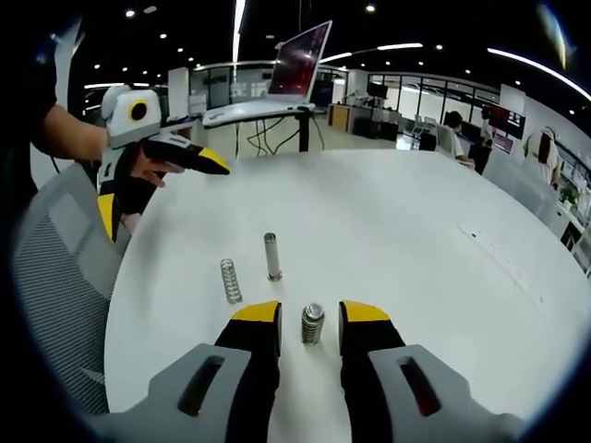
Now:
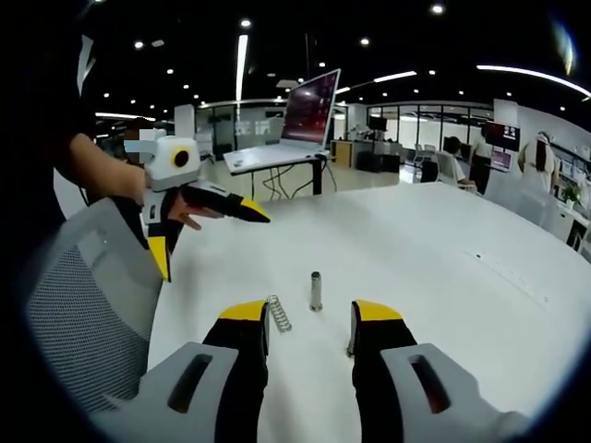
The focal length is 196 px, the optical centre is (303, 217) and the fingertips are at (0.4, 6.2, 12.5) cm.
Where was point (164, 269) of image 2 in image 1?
[109, 227]
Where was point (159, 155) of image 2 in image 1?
[117, 110]
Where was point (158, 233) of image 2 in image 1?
[109, 191]
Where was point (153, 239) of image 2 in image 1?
[103, 197]
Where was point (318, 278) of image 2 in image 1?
[272, 240]
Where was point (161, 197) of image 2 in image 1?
[118, 154]
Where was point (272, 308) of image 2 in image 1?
[225, 274]
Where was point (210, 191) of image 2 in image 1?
[169, 143]
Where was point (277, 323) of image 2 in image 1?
[227, 292]
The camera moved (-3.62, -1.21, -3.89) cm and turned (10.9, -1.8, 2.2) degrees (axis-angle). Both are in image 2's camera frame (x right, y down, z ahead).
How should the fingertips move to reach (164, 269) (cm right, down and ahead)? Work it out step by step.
Match in image 1: (109, 227)
Lens distortion: too large to triangulate
Depth by eye ≈ 15.6 cm
Right of the camera ≈ -14.0 cm
Down from the camera ≈ 5.3 cm
From the fingertips = (right, down, depth) - fingertips = (-14.0, 5.3, 15.6) - (0.4, 6.2, 12.5) = (-14.4, -0.9, 3.1) cm
Would closing now pinch that exact spot? no
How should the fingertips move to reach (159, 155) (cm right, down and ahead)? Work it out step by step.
Match in image 1: (117, 110)
Lens distortion: too large to triangulate
Depth by eye ≈ 18.3 cm
Right of the camera ≈ -17.6 cm
Down from the camera ≈ -7.6 cm
From the fingertips = (right, down, depth) - fingertips = (-17.6, -7.6, 18.3) - (0.4, 6.2, 12.5) = (-18.0, -13.8, 5.8) cm
Would closing now pinch that exact spot? no
